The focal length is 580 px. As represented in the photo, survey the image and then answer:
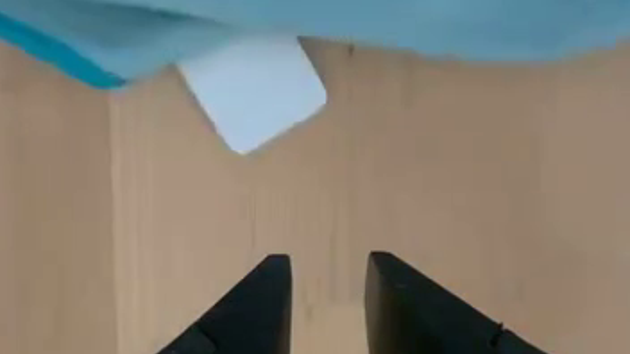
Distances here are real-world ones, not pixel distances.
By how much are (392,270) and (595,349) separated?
0.518ft

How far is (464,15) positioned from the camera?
17.5 cm

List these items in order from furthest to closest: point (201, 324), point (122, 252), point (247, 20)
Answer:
1. point (122, 252)
2. point (247, 20)
3. point (201, 324)

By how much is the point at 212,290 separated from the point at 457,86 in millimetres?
105

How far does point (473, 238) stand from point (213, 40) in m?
0.108

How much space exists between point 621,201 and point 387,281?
14.6cm

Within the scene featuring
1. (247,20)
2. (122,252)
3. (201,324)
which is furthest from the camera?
(122,252)

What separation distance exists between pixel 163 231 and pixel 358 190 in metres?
0.066

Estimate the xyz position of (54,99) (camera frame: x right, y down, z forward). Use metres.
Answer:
(-0.081, -0.024, 0.175)

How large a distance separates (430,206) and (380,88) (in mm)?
44

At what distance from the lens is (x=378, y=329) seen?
0.095 meters

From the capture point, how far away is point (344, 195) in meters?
0.193

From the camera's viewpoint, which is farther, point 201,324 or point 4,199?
point 4,199

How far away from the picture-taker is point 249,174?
18.8 cm

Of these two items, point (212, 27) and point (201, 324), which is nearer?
point (201, 324)

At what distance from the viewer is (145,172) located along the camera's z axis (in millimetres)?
184

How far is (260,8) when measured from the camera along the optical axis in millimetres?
166

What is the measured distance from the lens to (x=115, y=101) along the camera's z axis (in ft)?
0.581

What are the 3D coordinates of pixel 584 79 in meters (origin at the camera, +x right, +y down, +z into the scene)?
(0.085, -0.031, 0.190)

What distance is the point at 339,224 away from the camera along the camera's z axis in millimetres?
195

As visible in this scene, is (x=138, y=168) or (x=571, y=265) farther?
(x=571, y=265)

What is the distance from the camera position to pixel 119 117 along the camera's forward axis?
0.585 ft

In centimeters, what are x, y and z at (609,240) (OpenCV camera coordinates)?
(10.1, 2.2, 20.6)
